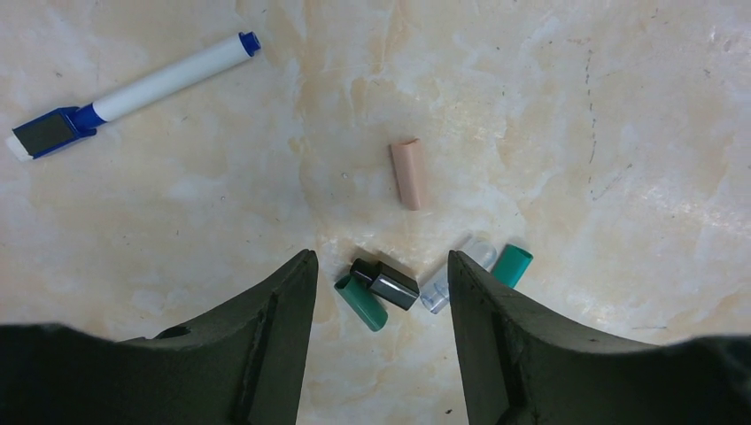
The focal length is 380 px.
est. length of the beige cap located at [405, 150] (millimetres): 30
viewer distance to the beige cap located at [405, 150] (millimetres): 162
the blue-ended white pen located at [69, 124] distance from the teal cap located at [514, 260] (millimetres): 200
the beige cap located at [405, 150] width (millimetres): 13
